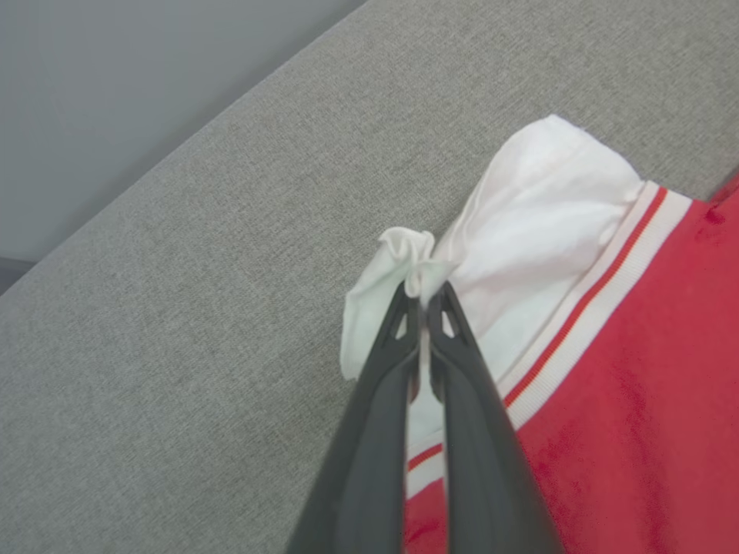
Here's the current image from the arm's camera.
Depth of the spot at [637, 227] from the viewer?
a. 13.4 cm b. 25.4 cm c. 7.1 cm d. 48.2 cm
a
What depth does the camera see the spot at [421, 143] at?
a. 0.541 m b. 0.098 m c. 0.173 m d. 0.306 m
c
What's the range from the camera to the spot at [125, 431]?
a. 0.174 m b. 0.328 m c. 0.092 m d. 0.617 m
a
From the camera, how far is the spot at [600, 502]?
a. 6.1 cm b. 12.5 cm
b
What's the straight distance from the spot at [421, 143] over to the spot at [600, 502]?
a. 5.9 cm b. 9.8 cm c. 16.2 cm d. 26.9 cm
c
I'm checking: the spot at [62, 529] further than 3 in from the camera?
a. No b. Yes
b
